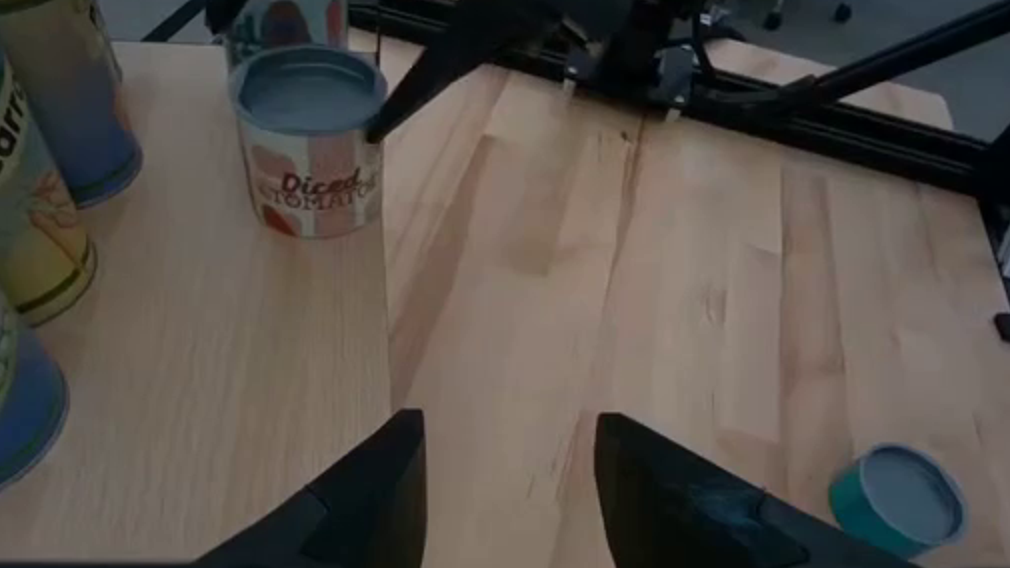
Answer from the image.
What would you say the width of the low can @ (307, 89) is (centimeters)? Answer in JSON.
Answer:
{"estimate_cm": 5}
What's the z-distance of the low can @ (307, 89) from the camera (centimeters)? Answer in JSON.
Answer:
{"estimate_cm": 27}
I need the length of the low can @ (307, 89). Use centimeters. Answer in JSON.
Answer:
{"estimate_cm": 8}
